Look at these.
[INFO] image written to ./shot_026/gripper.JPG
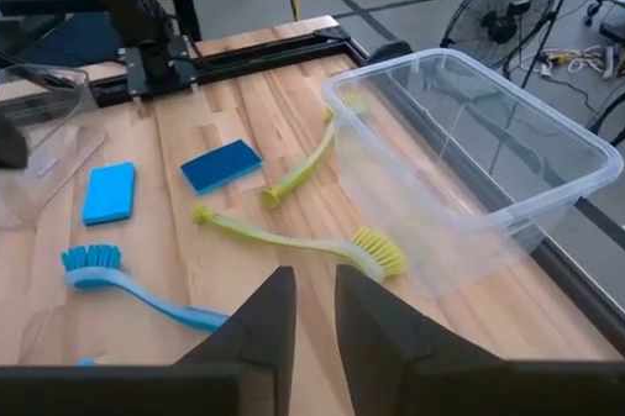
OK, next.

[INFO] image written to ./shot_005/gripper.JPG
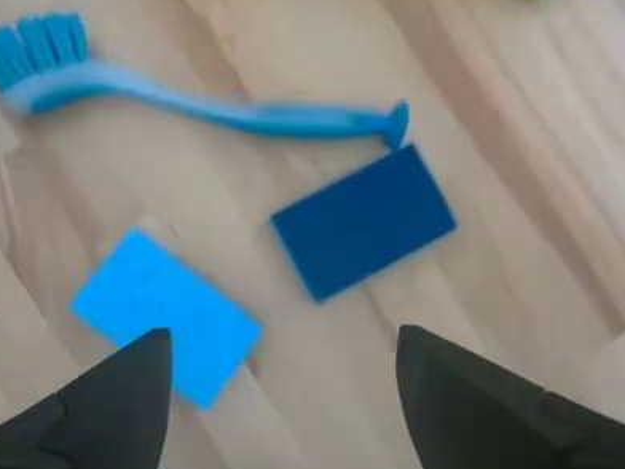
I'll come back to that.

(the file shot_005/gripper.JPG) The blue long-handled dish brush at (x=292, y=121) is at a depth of 31.3 cm.
